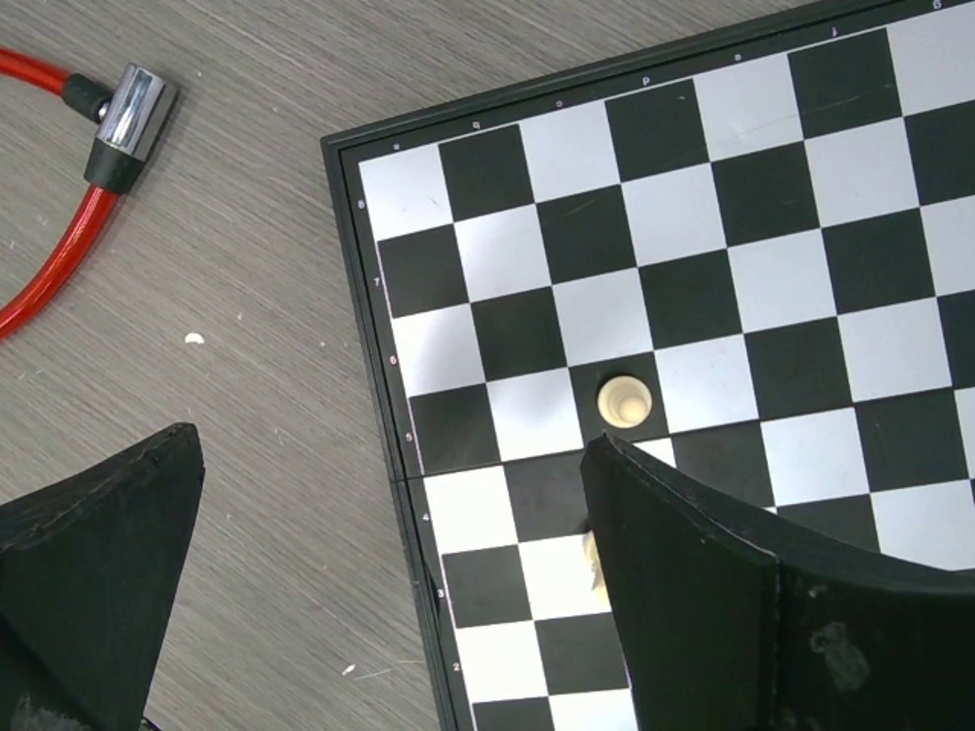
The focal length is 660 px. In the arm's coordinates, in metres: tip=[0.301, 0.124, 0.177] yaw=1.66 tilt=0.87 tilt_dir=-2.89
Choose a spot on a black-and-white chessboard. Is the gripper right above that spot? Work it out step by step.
Black-and-white chessboard: at (725, 217)
Spot straight below the gripper: (457, 398)
Error right in the image ~ 0.109 m
Error up in the image ~ 0.077 m
Image right, in the arm's axes = (cos(yaw), sin(yaw)) = (cos(1.66), sin(1.66)) = (-0.089, 0.996)
Image up, in the arm's axes = (-sin(yaw), cos(yaw)) = (-0.996, -0.089)
Move = error right * image right + error up * image up = 0.109 * (-0.089, 0.996) + 0.077 * (-0.996, -0.089) = (-0.086, 0.102) m
New position = tip + move = (0.301, 0.124) + (-0.086, 0.102) = (0.215, 0.226) m
Length of the move = sqrt((-0.086)**2 + 0.102**2) = 0.133 m
Lined up (within 0.02 m)? 0.133 >= 0.02, so no
